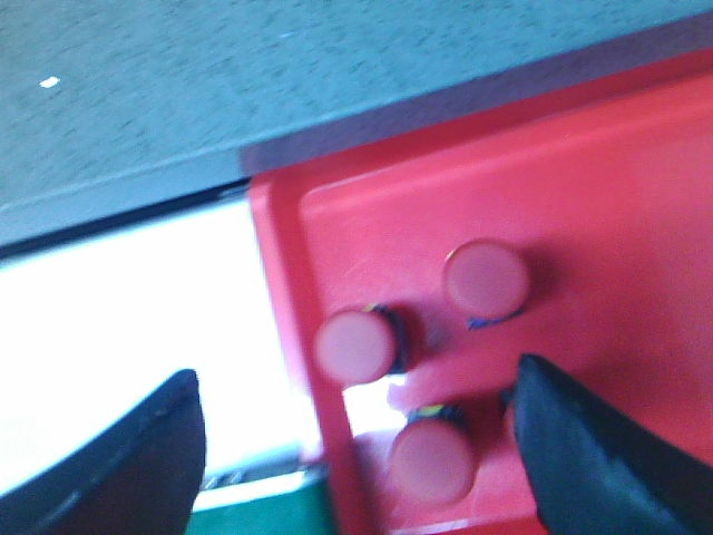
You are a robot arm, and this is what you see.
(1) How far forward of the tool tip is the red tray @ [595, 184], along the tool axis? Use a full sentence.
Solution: Ignoring sideways offset, the red tray @ [595, 184] is ahead of the fingertips along the gripper's axis by 20 centimetres.
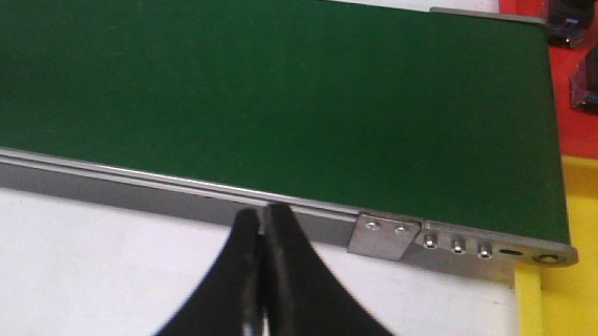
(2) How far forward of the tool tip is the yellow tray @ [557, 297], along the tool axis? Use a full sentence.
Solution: Ignoring sideways offset, the yellow tray @ [557, 297] is ahead of the fingertips along the gripper's axis by 16 centimetres.
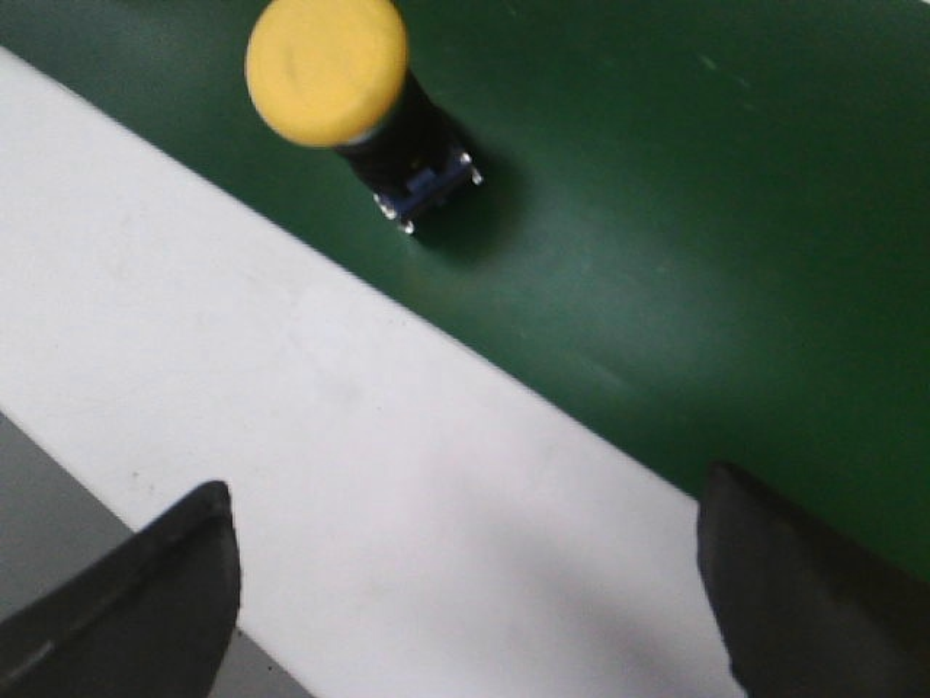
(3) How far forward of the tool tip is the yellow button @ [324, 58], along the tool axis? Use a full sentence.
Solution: Ignoring sideways offset, the yellow button @ [324, 58] is ahead of the fingertips along the gripper's axis by 7 centimetres.
